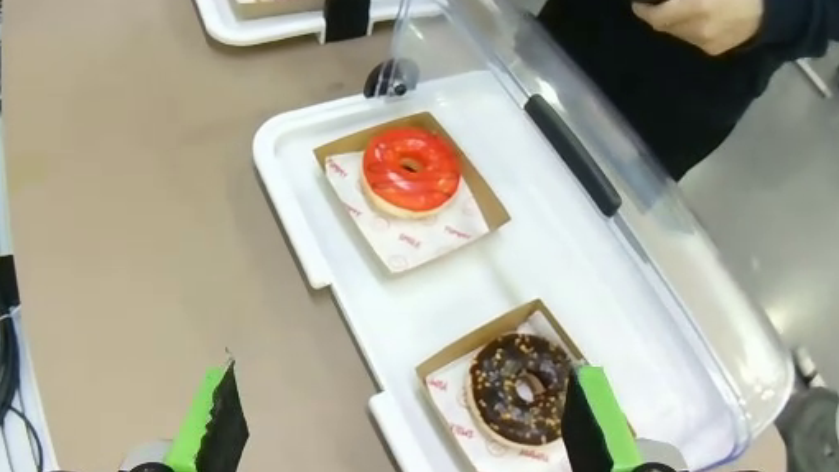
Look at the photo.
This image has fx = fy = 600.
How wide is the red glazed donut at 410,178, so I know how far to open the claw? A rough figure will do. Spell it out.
eighty-eight millimetres

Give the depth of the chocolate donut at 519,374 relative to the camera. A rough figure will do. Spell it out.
four hundred forty-one millimetres

